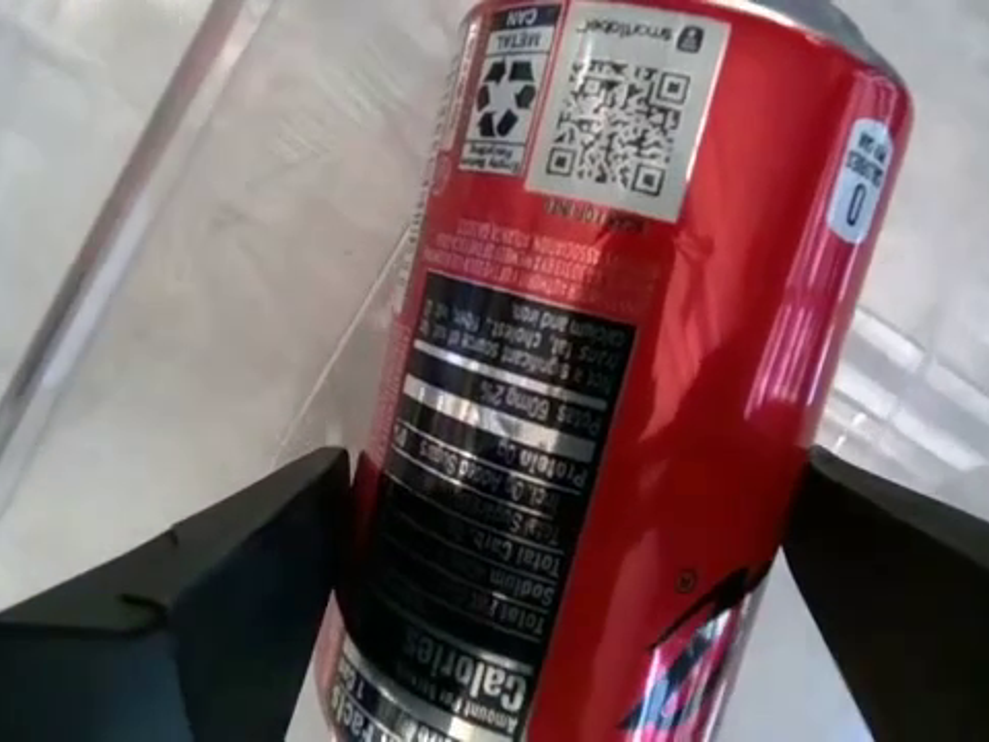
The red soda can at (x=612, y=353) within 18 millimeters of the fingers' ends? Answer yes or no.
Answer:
no
